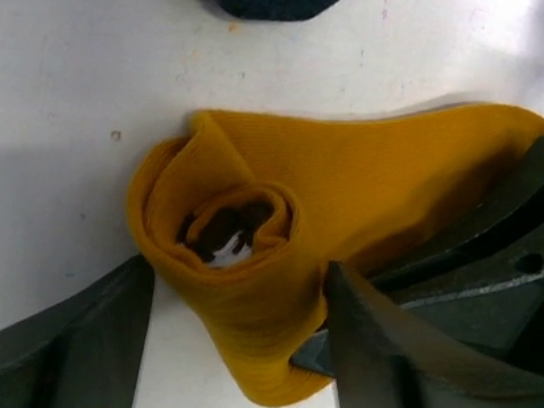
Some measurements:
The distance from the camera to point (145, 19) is 0.13 metres.
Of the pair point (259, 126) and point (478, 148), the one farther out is point (478, 148).
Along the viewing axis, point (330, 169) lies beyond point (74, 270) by 0.03 metres.
